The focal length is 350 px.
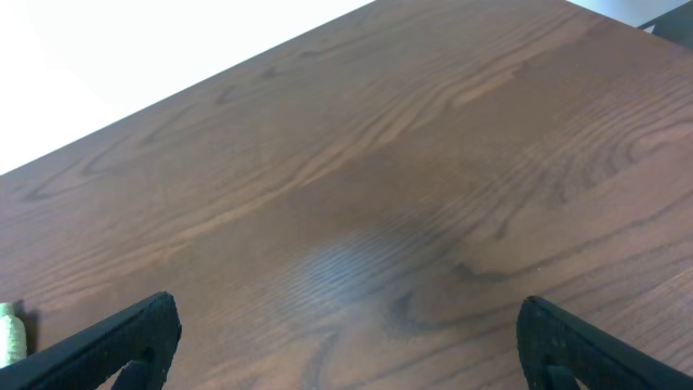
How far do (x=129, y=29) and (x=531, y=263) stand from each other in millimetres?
662

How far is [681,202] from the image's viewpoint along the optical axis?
1.045 feet

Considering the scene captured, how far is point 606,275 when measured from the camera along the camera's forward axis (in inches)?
11.62

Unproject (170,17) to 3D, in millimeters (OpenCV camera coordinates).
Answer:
(-285, -290, 575)

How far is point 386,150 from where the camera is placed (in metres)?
0.442

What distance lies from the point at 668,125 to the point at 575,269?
0.209 meters

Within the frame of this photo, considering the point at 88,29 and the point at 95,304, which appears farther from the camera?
the point at 88,29

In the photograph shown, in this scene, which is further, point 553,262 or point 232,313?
point 232,313

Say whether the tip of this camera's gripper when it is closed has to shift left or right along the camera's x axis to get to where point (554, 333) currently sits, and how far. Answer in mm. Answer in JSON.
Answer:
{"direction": "right", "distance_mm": 48}

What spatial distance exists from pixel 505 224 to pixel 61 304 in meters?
0.508

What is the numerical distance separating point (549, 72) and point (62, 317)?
670 mm

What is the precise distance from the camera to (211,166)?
1.636ft

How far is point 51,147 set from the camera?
630 mm

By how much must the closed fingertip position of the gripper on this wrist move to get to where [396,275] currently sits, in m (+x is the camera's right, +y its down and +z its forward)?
(0.052, 0.045, 0.245)

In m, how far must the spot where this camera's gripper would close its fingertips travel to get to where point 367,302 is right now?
0.246

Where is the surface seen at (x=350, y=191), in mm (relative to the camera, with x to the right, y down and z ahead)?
(8, -3, 415)

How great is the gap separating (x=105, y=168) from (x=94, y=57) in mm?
185

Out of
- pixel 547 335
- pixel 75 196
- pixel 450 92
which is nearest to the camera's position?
pixel 547 335

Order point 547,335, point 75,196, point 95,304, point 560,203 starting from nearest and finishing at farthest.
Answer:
point 547,335 < point 560,203 < point 95,304 < point 75,196

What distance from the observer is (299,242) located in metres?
0.389

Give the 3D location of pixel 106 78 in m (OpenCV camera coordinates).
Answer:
(-0.405, -0.197, 0.595)

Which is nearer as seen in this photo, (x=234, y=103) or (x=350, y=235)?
(x=350, y=235)

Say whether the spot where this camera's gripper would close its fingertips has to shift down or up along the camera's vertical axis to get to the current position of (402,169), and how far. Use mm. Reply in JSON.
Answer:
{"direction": "up", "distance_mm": 63}

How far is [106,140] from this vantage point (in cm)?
60.4

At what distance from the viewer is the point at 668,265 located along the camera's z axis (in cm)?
28.9

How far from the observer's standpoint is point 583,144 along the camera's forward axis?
14.96 inches

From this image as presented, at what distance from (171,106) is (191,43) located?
11.5cm
